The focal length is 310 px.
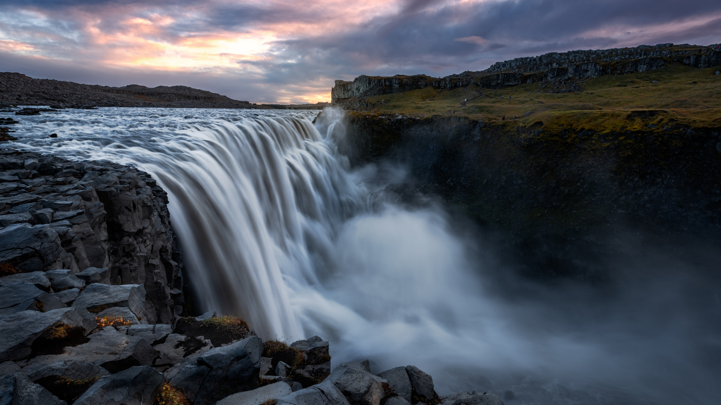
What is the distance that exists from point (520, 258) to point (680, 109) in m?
16.8

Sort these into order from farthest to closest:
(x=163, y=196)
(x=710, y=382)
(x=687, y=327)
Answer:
(x=687, y=327) > (x=710, y=382) > (x=163, y=196)

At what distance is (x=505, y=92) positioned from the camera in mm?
57068

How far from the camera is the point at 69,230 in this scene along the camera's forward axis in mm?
6473

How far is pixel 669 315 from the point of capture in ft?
58.7

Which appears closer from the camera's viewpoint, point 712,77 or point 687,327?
point 687,327

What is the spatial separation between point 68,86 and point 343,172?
8430 cm

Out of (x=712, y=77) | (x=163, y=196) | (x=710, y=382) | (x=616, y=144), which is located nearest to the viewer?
(x=163, y=196)

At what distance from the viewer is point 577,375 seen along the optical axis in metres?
14.2

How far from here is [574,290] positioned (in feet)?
67.0

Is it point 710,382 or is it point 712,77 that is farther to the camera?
point 712,77

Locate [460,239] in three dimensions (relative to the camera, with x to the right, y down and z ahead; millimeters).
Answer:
(8266, 3089, 25359)

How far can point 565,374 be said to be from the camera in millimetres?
14072

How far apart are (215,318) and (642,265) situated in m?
23.9

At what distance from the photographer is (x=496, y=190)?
85.1 ft

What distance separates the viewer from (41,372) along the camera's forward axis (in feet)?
12.4

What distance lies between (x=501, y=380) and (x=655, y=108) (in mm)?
31707

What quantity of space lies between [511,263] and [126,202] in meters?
23.3

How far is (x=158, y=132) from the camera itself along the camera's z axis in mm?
18814

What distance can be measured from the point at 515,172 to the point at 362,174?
14.3m

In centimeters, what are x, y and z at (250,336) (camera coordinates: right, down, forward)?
(-240, 291, 669)

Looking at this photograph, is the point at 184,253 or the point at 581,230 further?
the point at 581,230

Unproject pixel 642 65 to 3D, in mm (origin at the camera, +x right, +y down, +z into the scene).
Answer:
(47926, -23308, 51878)
